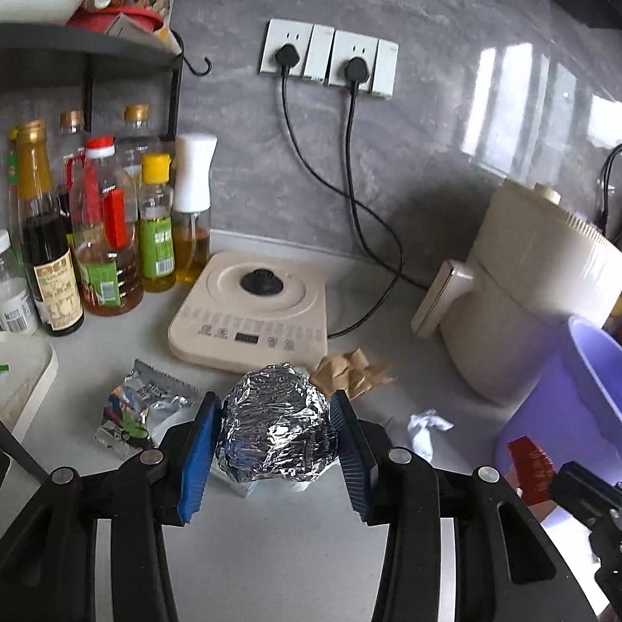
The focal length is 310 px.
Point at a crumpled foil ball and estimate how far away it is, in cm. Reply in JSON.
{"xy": [274, 432], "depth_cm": 9.8}
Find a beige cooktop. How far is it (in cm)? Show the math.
Location: (251, 321)
Opposite edges: (180, 305), (326, 323)
Span in the image = √((326 - 180)² + (323 - 305)²) = 147 px
Physical span ≈ 17.3 cm
Distance = focal length · physical span / span in the image = 310 · 17.3 / 147 = 36.5 cm
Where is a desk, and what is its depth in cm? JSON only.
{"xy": [274, 577], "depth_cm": 16.7}
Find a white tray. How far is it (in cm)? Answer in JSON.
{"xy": [10, 381], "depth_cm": 22.8}
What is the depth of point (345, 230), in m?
0.45
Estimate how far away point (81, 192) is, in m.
0.27
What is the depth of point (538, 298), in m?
0.23
